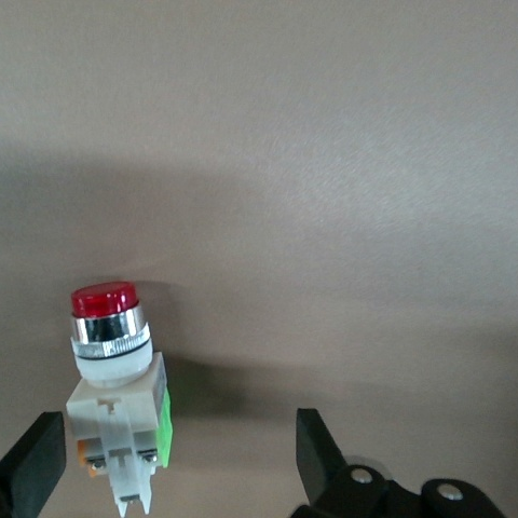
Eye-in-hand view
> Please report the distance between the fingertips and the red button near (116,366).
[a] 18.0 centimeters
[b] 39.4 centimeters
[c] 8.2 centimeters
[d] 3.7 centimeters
[d] 3.7 centimeters
